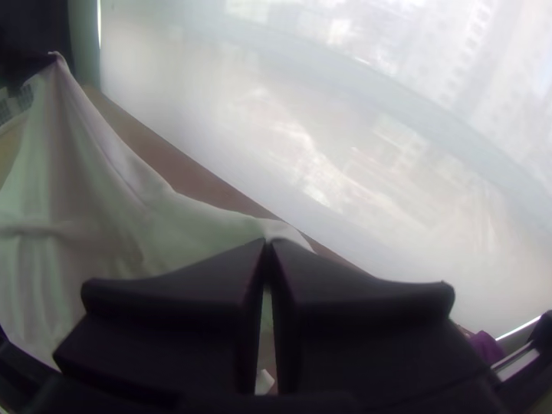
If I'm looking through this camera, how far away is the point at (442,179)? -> 43.6 cm
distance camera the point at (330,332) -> 4.1 cm
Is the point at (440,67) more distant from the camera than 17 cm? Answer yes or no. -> yes
